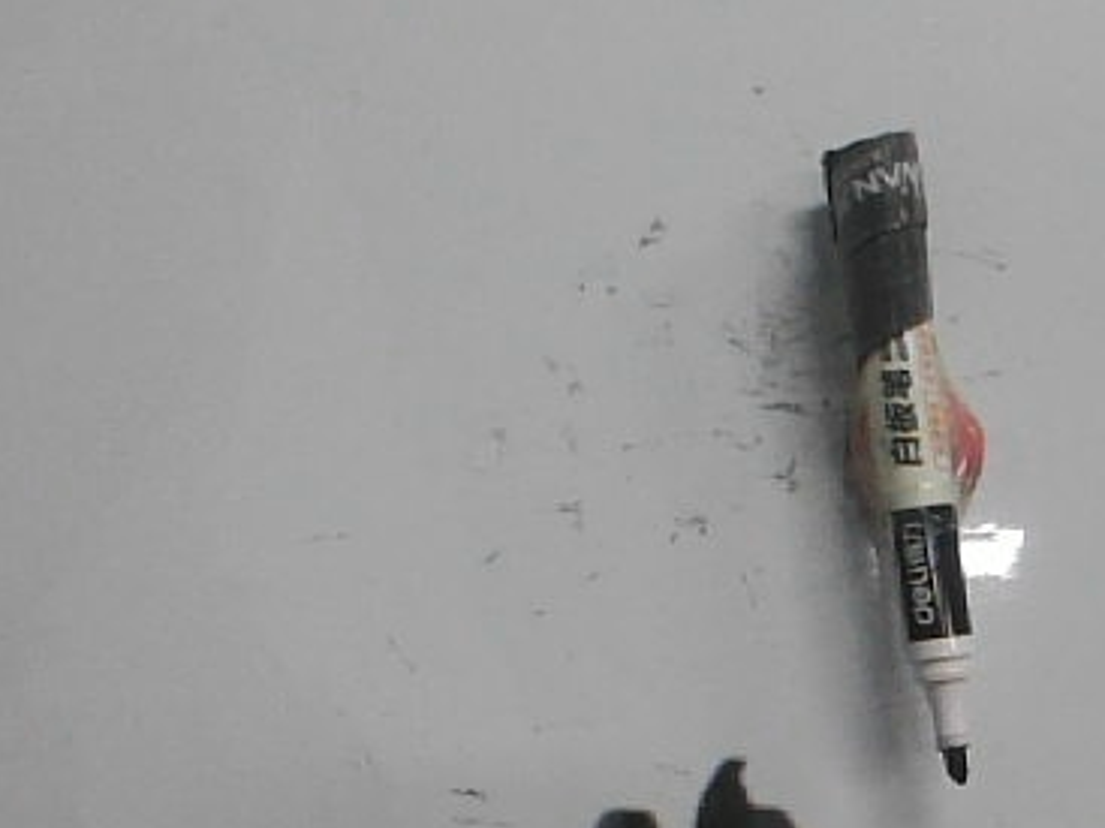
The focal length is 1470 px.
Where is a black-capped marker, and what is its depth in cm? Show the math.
Position in the image: (910, 435)
Edge pixels: (872, 138), (969, 769)
Size in the image = sqrt((969 - 872)^2 + (769 - 138)^2) = 638 px
Actual size ≈ 13.6 cm
Distance = focal length * actual size / size in the image = 1470 * 13.6 / 638 = 31.3 cm
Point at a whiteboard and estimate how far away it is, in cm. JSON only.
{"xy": [130, 374], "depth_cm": 34.7}
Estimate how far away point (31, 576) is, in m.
0.346
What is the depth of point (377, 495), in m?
0.343
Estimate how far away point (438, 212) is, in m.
0.345
